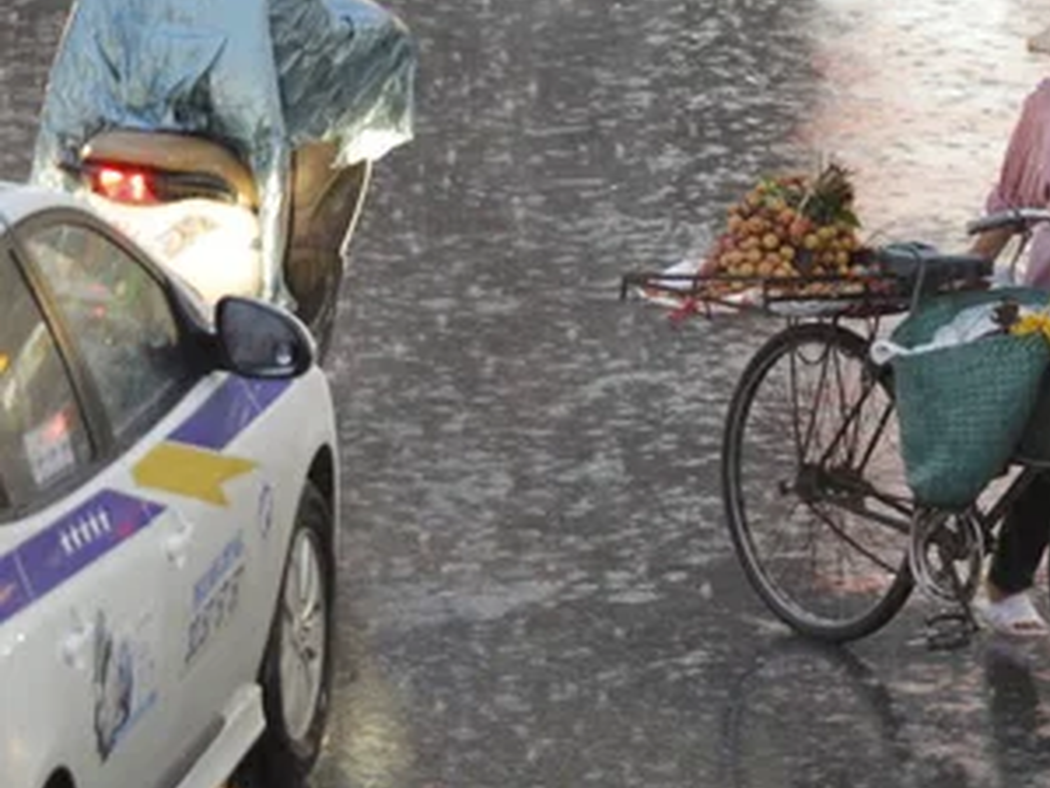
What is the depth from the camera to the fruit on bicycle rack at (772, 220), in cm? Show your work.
Edge pixels: (707, 251), (861, 250)
Physical span parallel to the image plane ≈ 30.3 cm
Span in pixels = √((861 - 707)² + (251 - 250)²) = 154 px
Focal length ≈ 8780 px
Depth = focal length × physical span / span in pixels = 8780 × 30.3 / 154 = 1727.5 cm
